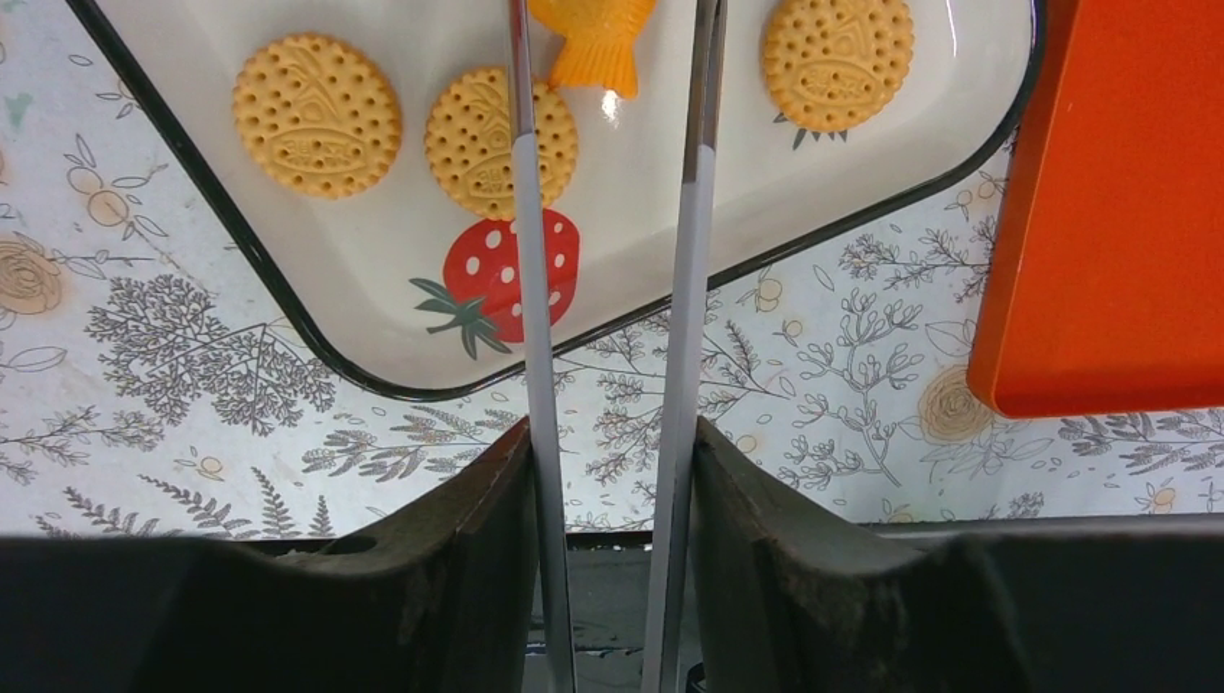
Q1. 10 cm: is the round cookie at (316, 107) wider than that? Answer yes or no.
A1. No

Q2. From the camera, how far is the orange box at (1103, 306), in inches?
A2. 10.2

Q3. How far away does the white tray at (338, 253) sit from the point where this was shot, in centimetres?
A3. 21.7

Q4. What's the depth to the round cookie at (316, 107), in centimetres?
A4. 18.9

